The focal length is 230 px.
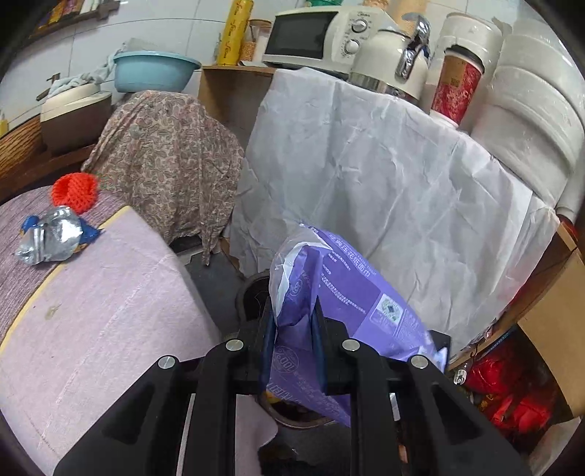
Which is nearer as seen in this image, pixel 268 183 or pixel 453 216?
pixel 453 216

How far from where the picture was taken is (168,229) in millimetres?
735

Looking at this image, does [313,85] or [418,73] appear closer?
[418,73]

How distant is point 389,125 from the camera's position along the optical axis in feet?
1.121

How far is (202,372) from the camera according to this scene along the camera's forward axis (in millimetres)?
61

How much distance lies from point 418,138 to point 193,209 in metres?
0.780

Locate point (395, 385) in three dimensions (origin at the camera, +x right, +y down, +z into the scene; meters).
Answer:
(0.035, 0.048, 0.061)

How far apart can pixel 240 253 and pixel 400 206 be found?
64.5 centimetres

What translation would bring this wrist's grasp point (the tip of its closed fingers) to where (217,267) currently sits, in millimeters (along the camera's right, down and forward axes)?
(-371, 70, 923)

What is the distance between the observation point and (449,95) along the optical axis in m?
0.265

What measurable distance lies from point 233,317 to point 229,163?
623mm

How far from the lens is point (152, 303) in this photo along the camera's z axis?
0.579 feet

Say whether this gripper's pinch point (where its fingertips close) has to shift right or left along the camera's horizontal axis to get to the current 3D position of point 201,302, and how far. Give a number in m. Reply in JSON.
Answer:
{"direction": "left", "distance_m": 0.092}

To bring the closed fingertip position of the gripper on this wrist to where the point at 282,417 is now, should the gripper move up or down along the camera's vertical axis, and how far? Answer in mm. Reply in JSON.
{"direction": "down", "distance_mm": 211}

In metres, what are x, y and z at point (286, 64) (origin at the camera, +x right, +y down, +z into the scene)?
(-0.022, -0.606, 0.574)

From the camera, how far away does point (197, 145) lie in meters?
0.659

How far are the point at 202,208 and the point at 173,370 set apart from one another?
0.835 metres

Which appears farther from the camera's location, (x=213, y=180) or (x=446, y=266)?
(x=213, y=180)

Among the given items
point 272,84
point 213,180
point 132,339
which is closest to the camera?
point 132,339

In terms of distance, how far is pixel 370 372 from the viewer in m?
0.060

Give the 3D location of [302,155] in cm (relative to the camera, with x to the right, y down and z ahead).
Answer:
(2.1, -20.7, 48.8)

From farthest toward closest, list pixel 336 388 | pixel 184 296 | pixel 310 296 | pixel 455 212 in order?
pixel 455 212
pixel 184 296
pixel 310 296
pixel 336 388

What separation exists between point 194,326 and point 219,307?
792mm

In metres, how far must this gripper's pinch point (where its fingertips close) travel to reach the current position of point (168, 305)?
0.128

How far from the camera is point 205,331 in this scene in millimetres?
176

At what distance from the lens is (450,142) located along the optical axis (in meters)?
0.276

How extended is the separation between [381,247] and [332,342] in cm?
34.5
